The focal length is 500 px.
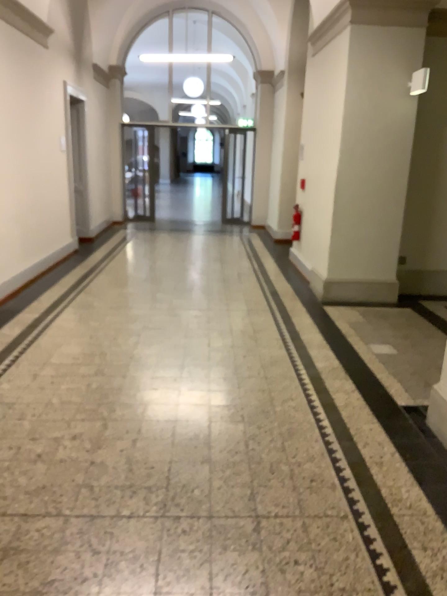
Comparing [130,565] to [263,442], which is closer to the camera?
[130,565]

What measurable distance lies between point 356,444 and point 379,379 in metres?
0.92

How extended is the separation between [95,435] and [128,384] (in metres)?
0.66

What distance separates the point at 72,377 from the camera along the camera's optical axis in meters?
3.47

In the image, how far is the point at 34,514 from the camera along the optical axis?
216 cm

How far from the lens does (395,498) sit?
232 centimetres

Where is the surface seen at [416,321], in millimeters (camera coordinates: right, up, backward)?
(1930, -297, -4965)

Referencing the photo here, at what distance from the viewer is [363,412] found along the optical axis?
3.11m

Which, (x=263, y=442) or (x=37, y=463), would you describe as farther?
(x=263, y=442)

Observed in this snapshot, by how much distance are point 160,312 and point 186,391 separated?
1708 mm

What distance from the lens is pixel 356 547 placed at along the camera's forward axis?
202cm

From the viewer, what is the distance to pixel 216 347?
4109 millimetres

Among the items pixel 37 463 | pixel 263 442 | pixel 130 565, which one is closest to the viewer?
pixel 130 565

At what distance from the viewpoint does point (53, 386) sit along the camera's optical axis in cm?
333

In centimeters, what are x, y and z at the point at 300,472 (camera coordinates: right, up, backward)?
(39, -91, -250)

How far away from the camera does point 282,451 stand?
2.68m

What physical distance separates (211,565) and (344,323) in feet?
10.5

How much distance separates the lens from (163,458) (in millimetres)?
2580

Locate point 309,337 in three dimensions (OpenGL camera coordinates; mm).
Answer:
(759, -402, -4355)

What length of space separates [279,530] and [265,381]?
4.75 feet

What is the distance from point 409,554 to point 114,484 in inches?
52.1

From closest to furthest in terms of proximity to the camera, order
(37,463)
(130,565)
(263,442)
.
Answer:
(130,565) < (37,463) < (263,442)
